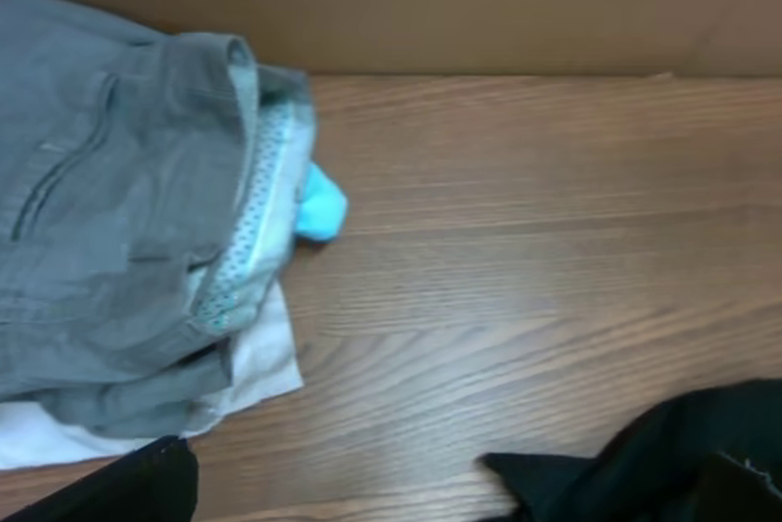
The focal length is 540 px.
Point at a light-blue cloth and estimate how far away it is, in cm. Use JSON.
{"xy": [325, 203], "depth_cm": 41.5}
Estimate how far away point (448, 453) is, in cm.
42.7
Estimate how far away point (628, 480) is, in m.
0.436
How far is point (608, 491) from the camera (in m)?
0.429
